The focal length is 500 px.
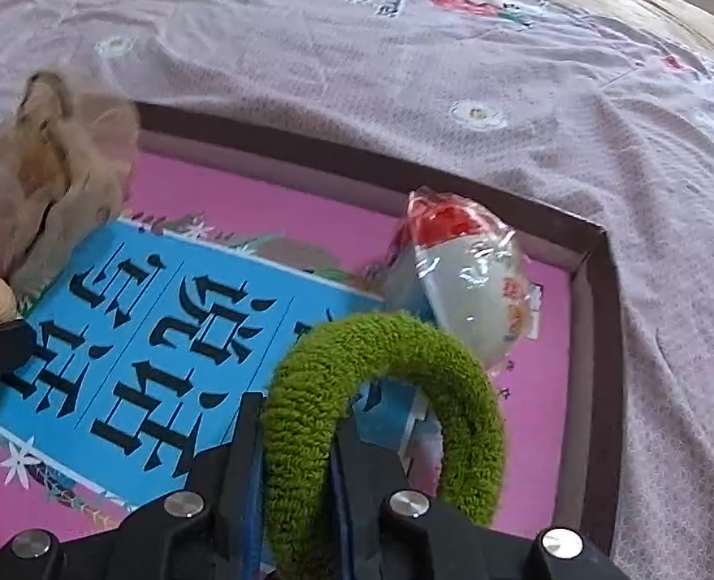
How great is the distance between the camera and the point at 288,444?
0.317ft

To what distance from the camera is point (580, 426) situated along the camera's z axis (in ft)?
0.565

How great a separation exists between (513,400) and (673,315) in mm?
113

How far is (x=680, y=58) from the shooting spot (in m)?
0.498

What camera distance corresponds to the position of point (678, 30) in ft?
2.287

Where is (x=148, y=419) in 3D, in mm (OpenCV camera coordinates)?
(-72, 46, 160)

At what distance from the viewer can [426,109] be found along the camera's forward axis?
295 millimetres

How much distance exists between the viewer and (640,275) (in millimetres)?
231

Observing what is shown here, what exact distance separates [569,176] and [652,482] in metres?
0.176

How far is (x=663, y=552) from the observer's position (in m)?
0.146

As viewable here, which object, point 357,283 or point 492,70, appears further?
point 492,70

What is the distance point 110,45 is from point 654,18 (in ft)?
2.962

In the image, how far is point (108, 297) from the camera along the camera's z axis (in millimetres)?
189

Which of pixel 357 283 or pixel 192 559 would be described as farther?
pixel 357 283

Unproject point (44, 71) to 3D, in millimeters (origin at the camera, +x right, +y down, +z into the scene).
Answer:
(-153, -110, 195)

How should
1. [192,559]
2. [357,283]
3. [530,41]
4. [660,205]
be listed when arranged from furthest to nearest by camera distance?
1. [530,41]
2. [660,205]
3. [357,283]
4. [192,559]

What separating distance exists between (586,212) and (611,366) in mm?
112
